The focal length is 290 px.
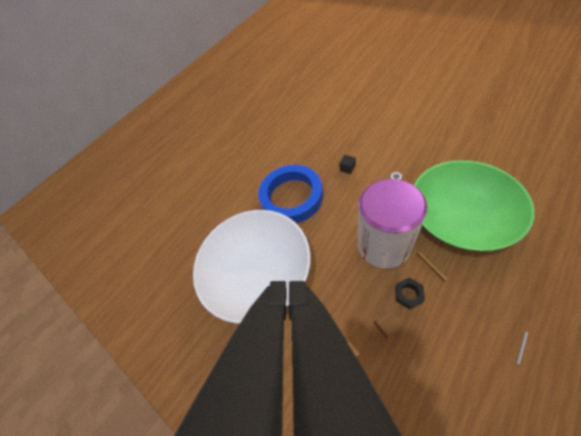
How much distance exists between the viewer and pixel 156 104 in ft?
2.371

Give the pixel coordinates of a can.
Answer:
(389, 222)

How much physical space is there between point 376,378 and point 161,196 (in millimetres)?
468

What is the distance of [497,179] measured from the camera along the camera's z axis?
40.7 centimetres

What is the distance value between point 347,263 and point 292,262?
3.08 inches

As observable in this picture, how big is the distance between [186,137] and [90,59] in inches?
10.27

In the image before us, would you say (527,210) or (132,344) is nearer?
(527,210)

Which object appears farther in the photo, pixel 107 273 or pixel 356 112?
pixel 356 112

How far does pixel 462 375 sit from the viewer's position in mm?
316

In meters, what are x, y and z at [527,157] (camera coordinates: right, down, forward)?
(0.372, -0.094, 0.447)

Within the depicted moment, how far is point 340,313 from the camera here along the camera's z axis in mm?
374

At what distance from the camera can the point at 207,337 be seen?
389 mm

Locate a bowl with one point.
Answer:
[248, 261]

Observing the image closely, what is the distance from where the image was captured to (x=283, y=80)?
2.219 ft

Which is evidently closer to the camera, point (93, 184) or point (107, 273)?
point (107, 273)

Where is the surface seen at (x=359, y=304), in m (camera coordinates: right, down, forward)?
(0.090, 0.114, 0.376)

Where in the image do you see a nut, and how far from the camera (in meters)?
[413,286], 0.365 meters

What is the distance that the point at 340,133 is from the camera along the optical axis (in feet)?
1.798

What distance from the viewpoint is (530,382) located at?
302 millimetres

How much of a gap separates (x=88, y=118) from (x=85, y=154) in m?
0.083
